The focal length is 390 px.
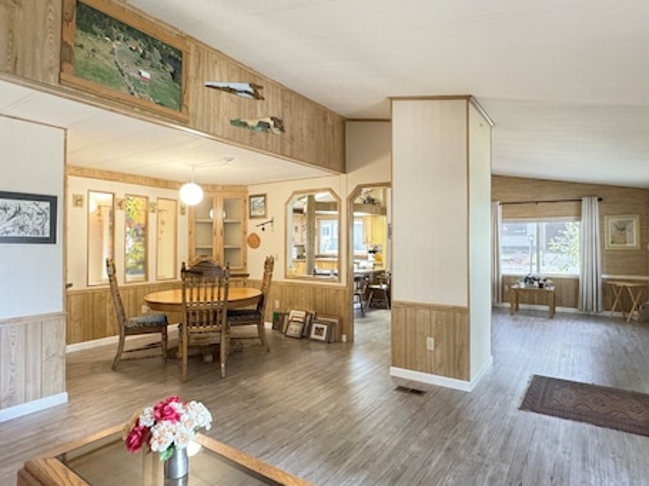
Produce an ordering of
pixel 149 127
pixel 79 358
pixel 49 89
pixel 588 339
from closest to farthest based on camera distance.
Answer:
pixel 49 89, pixel 149 127, pixel 79 358, pixel 588 339

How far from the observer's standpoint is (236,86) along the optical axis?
359 centimetres

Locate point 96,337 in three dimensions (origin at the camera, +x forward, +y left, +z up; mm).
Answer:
(5399, 3084, -1274)

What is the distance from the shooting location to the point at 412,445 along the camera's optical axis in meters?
2.74

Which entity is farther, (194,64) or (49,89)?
(194,64)

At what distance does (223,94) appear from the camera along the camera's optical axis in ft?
11.5

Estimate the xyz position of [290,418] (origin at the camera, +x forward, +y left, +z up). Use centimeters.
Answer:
(318, 27, -142)

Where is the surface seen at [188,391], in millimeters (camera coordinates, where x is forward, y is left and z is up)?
(3743, 1275, -1404)

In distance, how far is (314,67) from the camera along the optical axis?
3.53m

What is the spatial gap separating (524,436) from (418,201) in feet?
7.53

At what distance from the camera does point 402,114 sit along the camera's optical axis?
13.6 feet

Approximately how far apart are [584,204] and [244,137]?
7.17m

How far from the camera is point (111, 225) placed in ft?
18.4

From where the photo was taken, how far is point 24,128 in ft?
10.7

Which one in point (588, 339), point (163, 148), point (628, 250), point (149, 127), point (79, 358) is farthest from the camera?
point (628, 250)

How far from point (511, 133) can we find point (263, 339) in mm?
4119

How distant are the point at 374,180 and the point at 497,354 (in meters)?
2.83

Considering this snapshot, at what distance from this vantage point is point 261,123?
3.95 metres

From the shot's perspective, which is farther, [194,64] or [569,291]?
[569,291]

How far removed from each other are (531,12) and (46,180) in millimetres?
3827

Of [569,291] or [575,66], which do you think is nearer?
[575,66]

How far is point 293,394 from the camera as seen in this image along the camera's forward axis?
3.68m

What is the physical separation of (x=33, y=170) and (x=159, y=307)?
179 cm
